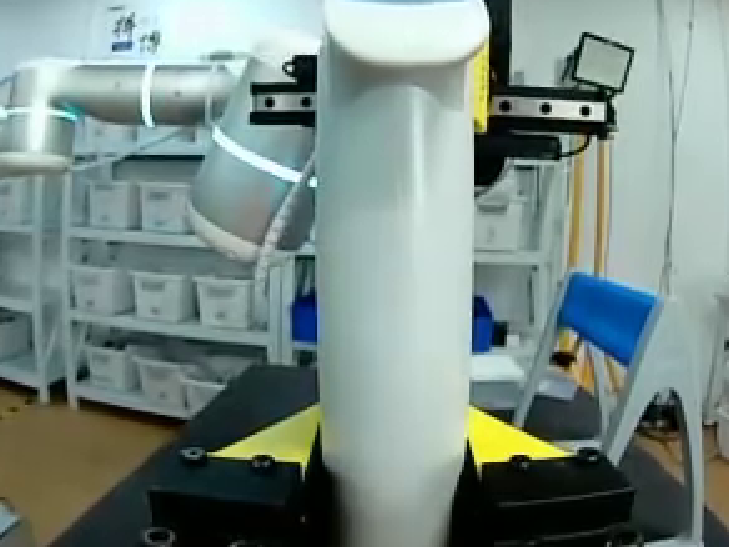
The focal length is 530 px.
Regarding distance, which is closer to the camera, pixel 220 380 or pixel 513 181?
pixel 513 181

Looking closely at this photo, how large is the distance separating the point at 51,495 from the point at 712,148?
3.687 metres

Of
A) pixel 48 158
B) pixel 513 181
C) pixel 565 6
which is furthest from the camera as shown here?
pixel 565 6

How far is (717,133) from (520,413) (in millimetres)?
2775

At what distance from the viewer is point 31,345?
9.372ft

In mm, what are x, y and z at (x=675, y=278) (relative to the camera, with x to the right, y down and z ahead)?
(1748, 66, 2612)

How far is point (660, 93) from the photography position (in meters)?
2.517

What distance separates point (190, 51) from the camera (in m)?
2.764

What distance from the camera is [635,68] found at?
99.25 inches

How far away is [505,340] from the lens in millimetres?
2266

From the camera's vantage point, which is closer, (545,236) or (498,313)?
(545,236)

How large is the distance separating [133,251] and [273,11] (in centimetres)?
157.0

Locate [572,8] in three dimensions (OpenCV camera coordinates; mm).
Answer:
(1169, -1472, 2525)

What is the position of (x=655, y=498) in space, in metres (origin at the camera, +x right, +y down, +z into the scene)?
(0.345, 0.285, 0.530)

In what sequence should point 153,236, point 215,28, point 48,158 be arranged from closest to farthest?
point 48,158, point 153,236, point 215,28

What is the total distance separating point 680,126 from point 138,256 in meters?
3.163

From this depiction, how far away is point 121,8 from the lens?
2.779m

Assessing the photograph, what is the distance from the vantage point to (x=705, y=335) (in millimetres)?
2627

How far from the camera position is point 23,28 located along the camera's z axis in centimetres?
285.6

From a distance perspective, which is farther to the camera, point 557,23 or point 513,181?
point 557,23

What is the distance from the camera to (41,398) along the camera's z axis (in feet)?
8.091

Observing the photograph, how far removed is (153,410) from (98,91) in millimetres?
2041

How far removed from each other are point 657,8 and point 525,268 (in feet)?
5.795
